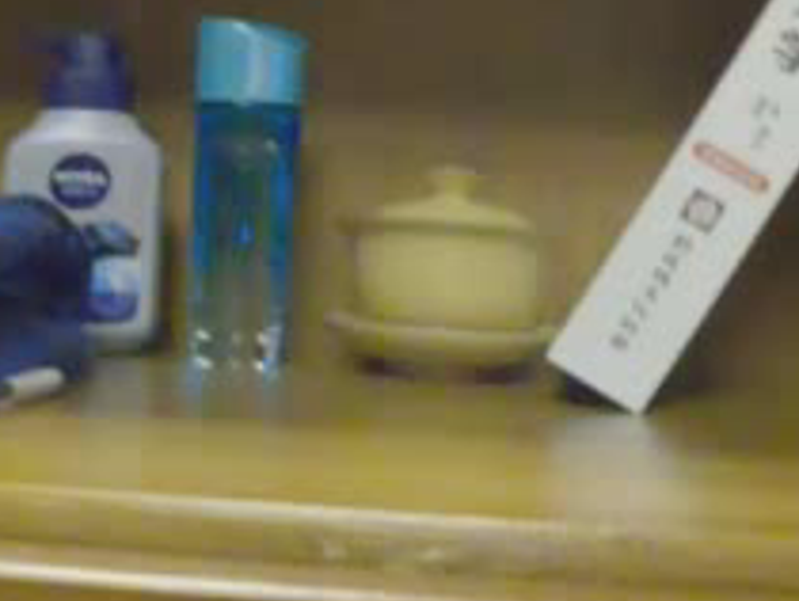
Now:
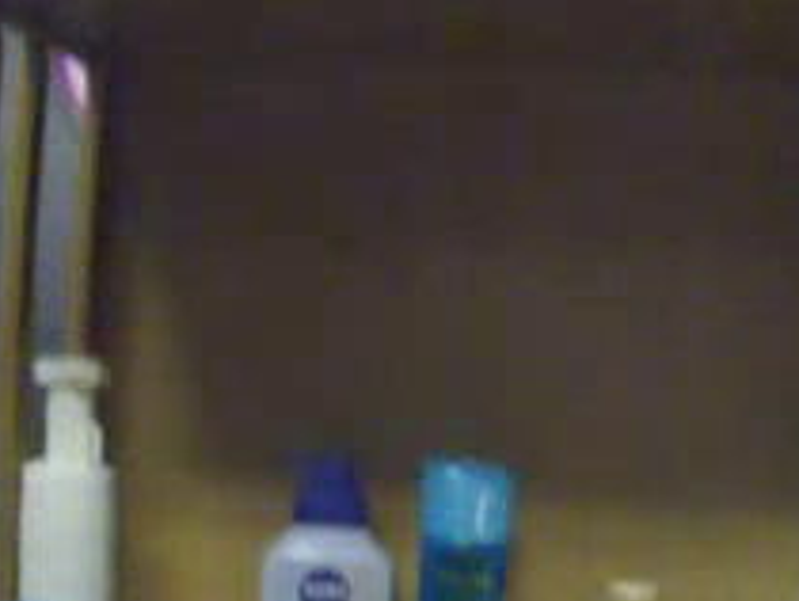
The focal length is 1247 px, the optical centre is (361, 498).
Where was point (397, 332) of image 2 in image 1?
out of view
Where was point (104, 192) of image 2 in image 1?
out of view
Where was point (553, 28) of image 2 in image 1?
out of view
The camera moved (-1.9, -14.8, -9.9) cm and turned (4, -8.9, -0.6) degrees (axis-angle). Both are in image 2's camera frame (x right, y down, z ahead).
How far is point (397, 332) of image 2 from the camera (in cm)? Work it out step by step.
In image 1: out of view, so can't triangulate
Depth ≈ 62.4 cm
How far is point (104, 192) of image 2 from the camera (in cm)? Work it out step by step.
In image 1: out of view, so can't triangulate
Depth ≈ 64.2 cm
